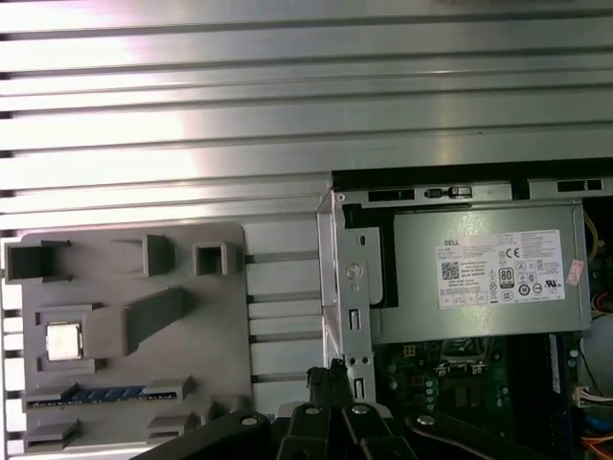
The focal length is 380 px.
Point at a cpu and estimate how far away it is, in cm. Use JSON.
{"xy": [63, 341], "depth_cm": 35.5}
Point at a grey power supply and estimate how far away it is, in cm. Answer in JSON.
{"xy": [479, 278], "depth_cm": 22.7}
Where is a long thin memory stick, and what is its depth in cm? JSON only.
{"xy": [106, 393], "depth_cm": 35.6}
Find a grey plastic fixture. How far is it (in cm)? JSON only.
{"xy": [206, 317], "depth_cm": 37.3}
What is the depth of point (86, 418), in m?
0.367
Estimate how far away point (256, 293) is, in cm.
38.1
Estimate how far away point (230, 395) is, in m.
0.371
